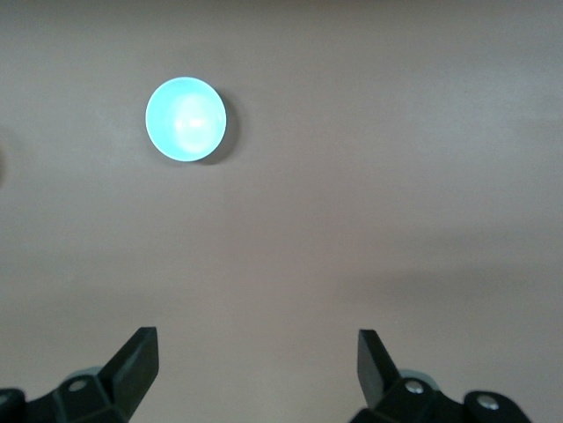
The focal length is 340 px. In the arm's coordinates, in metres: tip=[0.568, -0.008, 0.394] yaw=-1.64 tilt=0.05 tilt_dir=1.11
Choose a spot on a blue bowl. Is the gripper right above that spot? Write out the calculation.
Blue bowl: pixel (186, 115)
Spot straight below the gripper: (285, 225)
Gap right in the image ≈ -0.153 m
Gap up in the image ≈ 0.178 m
Image right, in the arm's axes = (cos(yaw), sin(yaw)) = (cos(-1.64), sin(-1.64)) = (-0.069, -0.998)
Image up, in the arm's axes = (-sin(yaw), cos(yaw)) = (0.998, -0.069)
Move = gap right · image right + gap up · image up = -0.153 · (-0.069, -0.998) + 0.178 · (0.998, -0.069) = (0.188, 0.140) m
Target = tip + move = (0.568, -0.008) + (0.188, 0.140) = (0.756, 0.132) m
Length of the move = √(0.188² + 0.140²) = 0.234 m
Lined up (within 0.02 m)? 0.234 ≥ 0.02, so no
